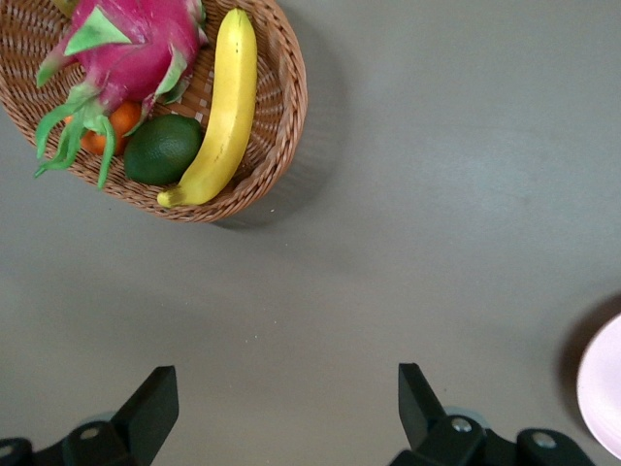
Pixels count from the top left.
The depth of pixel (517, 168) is 38.1 cm.
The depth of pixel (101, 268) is 48.0 cm.
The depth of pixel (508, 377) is 41.4 cm.
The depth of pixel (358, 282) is 42.7 cm.
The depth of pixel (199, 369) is 47.9 cm.
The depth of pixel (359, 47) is 38.9 cm.
